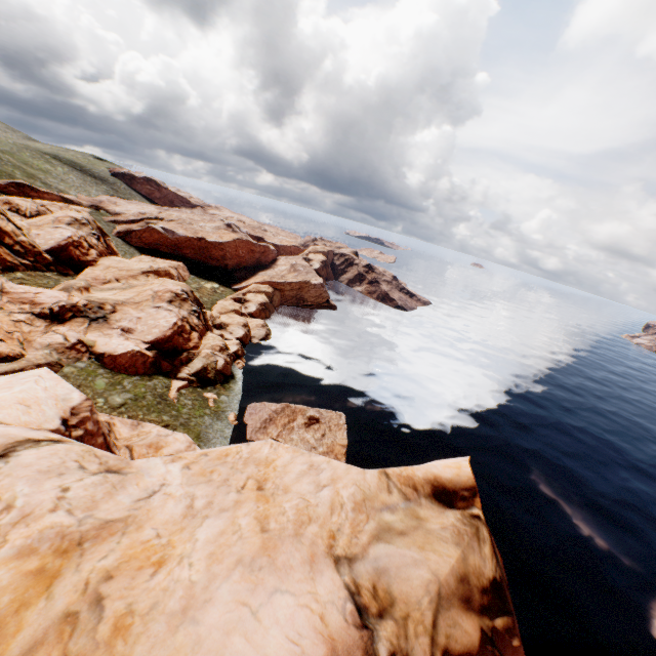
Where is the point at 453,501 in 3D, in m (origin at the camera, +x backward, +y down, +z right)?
(-12.00, 6.36, 4.59)

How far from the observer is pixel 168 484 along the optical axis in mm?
9633

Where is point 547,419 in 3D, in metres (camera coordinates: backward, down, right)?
(-62.97, 17.61, 42.21)

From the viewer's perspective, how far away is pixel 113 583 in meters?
6.45

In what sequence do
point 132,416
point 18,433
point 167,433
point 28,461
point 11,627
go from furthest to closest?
point 132,416
point 167,433
point 18,433
point 28,461
point 11,627

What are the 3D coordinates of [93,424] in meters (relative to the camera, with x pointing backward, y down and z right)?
(-14.52, 4.29, -10.37)

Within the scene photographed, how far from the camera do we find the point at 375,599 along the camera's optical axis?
8344 mm

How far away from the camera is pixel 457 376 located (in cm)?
7031

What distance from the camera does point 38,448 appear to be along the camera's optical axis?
8750 millimetres

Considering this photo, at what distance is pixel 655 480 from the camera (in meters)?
53.4

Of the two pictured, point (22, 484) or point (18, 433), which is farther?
point (18, 433)

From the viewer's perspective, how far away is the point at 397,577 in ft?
29.6

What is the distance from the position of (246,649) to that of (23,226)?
6758 centimetres

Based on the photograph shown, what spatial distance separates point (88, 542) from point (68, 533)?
1.55 ft

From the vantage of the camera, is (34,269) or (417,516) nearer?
(417,516)

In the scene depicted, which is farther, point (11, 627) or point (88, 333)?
point (88, 333)

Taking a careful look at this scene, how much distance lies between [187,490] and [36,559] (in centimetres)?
365

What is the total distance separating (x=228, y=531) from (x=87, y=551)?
316 cm

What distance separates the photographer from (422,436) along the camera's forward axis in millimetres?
47844

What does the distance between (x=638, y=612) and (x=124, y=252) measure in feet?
295

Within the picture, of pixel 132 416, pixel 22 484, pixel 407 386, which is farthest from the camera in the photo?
pixel 407 386

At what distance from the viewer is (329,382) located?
5453 centimetres

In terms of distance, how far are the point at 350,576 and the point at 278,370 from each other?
151ft
